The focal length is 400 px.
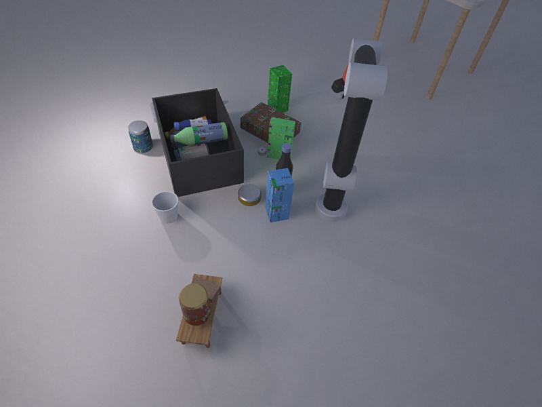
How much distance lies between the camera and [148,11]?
7.683ft

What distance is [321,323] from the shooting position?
118.0 centimetres

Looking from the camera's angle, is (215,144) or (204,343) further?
(215,144)

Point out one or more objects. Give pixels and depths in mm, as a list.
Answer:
- can (194, 304): 1010 mm
- box (279, 88): 1691 mm
- jar (140, 136): 1522 mm

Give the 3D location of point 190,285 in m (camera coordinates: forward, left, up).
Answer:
(1.043, 0.210, -0.214)

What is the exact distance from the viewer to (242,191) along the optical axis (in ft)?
4.741

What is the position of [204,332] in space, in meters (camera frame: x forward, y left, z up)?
(1.077, 0.179, -0.348)

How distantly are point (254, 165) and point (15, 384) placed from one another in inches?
40.23

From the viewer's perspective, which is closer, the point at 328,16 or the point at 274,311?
the point at 274,311

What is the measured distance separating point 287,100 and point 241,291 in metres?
0.918

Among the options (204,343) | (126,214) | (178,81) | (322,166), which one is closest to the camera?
(204,343)

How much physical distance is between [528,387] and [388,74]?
1.521 meters

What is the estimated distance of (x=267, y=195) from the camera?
136.4 cm

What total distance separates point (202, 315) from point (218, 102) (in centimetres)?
89.5

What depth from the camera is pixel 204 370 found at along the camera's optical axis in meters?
1.078

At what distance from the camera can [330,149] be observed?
1.667 metres

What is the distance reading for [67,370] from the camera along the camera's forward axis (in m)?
1.058

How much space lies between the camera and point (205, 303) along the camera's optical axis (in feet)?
3.358
